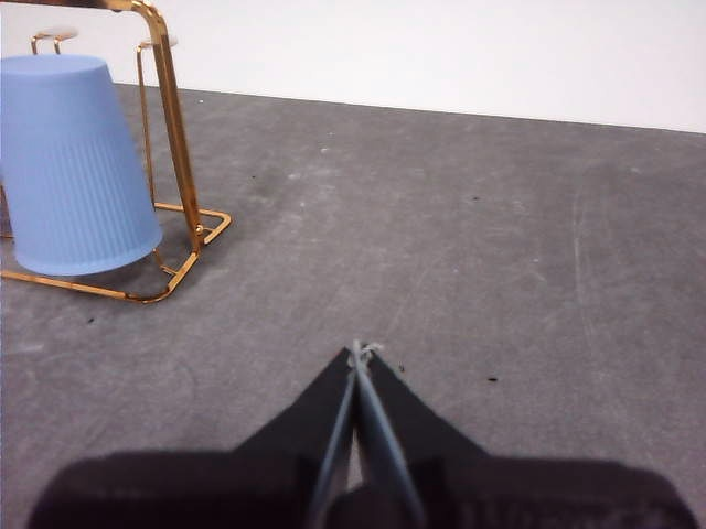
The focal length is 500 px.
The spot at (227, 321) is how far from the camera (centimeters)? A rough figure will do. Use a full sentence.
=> The z-distance from the camera to the spot at (227, 321) is 32cm.
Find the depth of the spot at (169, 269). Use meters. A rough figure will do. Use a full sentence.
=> Measured from the camera, the spot at (169, 269) is 0.36m away.
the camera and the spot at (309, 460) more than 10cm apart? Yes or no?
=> no
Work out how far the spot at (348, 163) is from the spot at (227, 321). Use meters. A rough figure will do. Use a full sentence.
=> The straight-line distance between the spot at (348, 163) and the spot at (227, 321) is 0.28m.
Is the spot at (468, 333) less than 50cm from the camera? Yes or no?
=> yes
